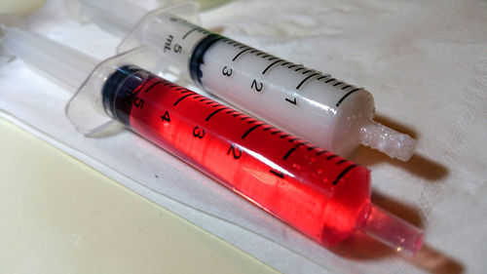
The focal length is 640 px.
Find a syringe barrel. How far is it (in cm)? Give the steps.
Position in the image: (244, 154)
Opposite edges: (106, 82), (363, 216)
Size in the image = sqrt((363 - 106)^2 + (216 - 82)^2) = 290 px
Actual size ≈ 5.1 cm
Depth = focal length * actual size / size in the image = 640 * 5.1 / 290 = 11.3 cm
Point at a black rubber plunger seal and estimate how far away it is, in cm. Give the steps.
Position in the image: (121, 92)
Opposite edges: (114, 118), (129, 65)
Size in the image = sqrt((129 - 114)^2 + (118 - 65)^2) = 55 px
Actual size ≈ 1.1 cm
Depth = focal length * actual size / size in the image = 640 * 1.1 / 55 = 12.8 cm
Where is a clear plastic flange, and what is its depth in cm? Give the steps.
Position in the image: (93, 90)
Opposite edges: (73, 124), (147, 45)
Size in the image = sqrt((147 - 73)^2 + (124 - 45)^2) = 108 px
Actual size ≈ 2.3 cm
Depth = focal length * actual size / size in the image = 640 * 2.3 / 108 = 13.6 cm
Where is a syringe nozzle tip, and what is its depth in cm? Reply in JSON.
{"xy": [393, 231], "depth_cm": 10.1}
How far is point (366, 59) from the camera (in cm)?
14.5
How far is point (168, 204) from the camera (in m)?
0.119
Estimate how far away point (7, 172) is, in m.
0.132
